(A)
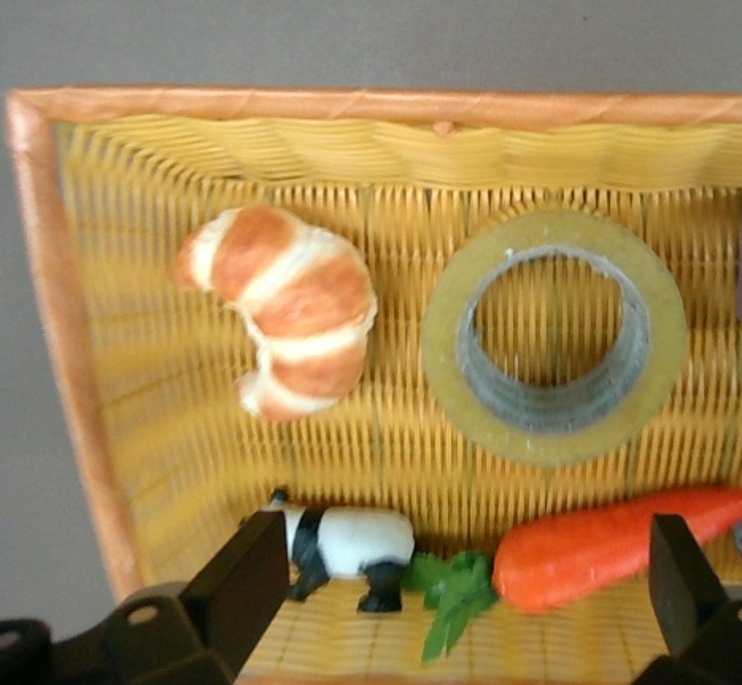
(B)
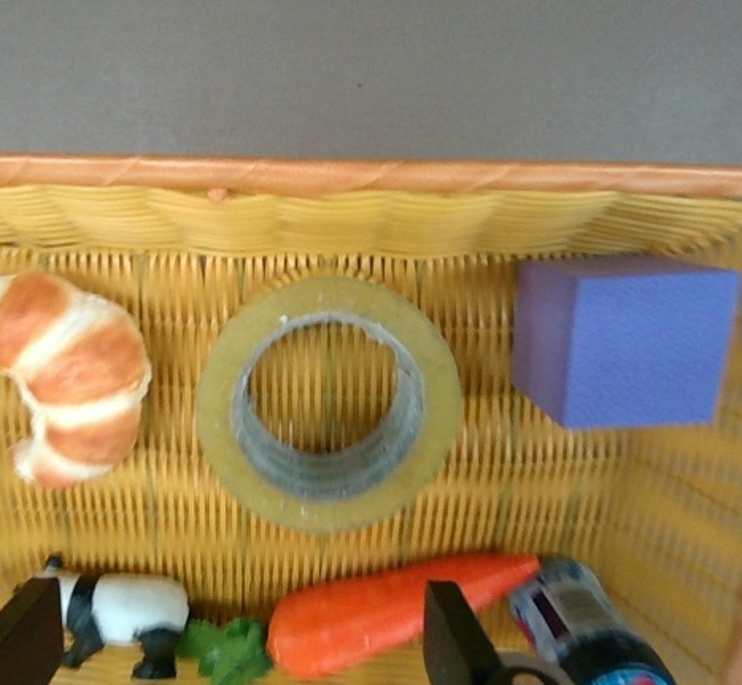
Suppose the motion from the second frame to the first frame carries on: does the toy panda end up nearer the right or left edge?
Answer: right
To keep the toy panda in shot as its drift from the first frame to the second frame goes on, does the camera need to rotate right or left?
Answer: left
